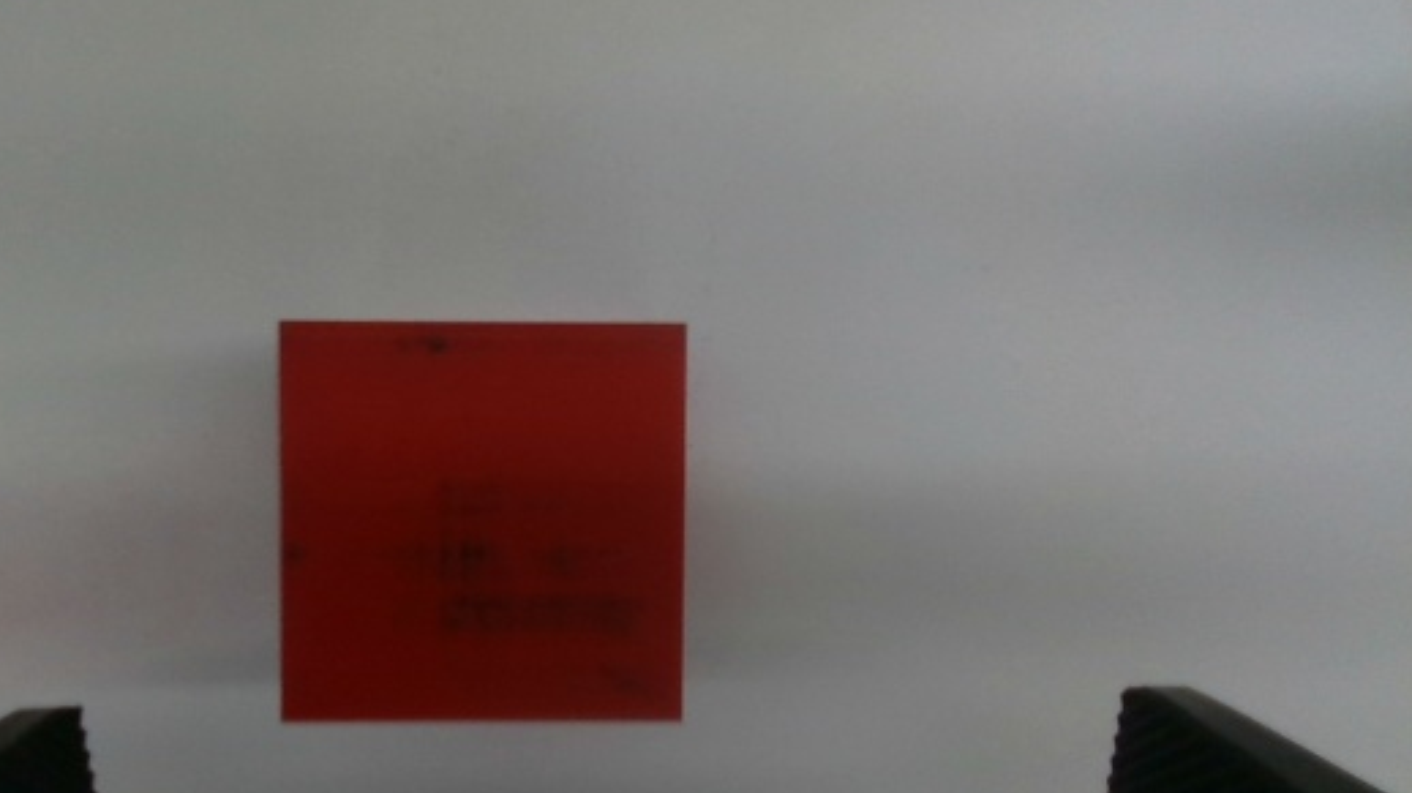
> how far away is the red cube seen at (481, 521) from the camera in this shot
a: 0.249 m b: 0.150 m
b: 0.150 m
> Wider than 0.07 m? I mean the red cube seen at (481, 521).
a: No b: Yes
a: No
